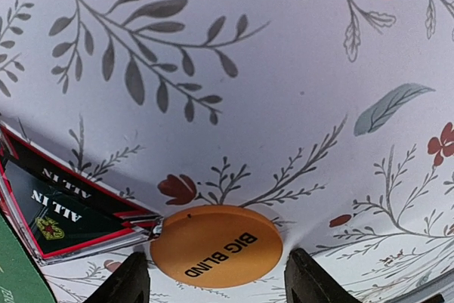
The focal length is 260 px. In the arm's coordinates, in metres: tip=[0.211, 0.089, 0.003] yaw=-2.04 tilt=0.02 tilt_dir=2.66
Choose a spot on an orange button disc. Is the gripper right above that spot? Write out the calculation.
Orange button disc: at (209, 246)
Going straight down, the gripper lands at: (216, 263)
Gap right in the image ≈ -0.002 m
Gap up in the image ≈ 0.017 m
Image right, in the arm's axes = (cos(yaw), sin(yaw)) = (cos(-2.04), sin(-2.04)) = (-0.452, -0.892)
Image up, in the arm's axes = (-sin(yaw), cos(yaw)) = (0.892, -0.452)
Move = gap right × image right + gap up × image up = -0.002 × (-0.452, -0.892) + 0.017 × (0.892, -0.452) = (0.016, -0.006) m
New position = tip + move = (0.211, 0.089) + (0.016, -0.006) = (0.227, 0.083) m
Length of the move = √(0.016² + (-0.006)²) = 0.017 m
Lined up (within 0.02 m)? 0.017 < 0.02, so yes
